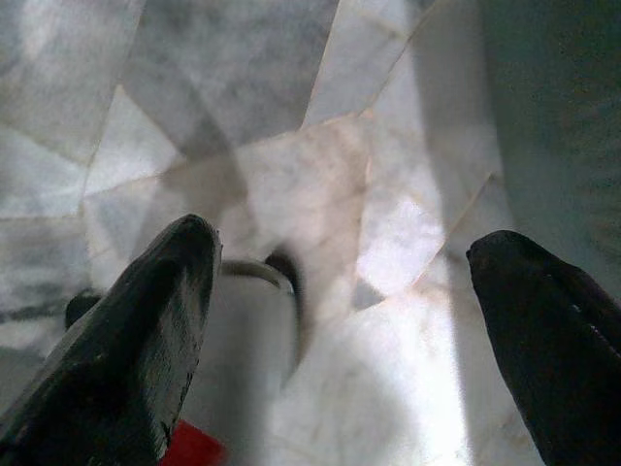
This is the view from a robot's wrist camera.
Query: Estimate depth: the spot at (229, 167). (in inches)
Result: 24.2 inches
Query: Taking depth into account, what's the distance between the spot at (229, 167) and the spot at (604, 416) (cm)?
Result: 59.4 centimetres
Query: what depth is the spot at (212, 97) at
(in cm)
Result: 61.6 centimetres
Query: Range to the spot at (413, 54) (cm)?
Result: 61.8 centimetres
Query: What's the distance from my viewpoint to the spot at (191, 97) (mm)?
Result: 616 millimetres
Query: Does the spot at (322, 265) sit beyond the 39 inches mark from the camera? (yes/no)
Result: No
